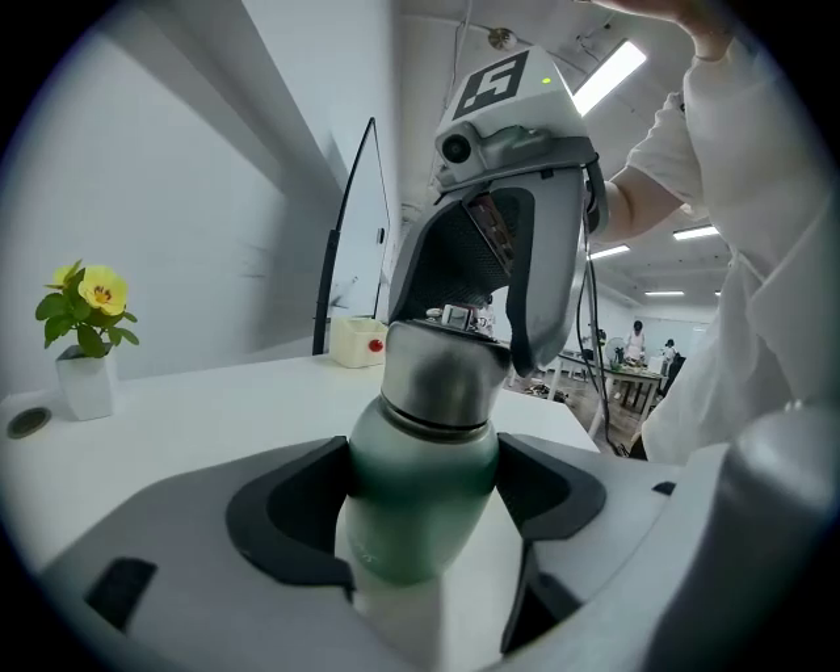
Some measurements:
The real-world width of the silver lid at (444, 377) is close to 5 cm.
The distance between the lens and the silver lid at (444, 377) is 7 cm.
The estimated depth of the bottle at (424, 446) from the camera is 7 cm.
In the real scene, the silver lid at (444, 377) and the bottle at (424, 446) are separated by 3 cm, point to point.
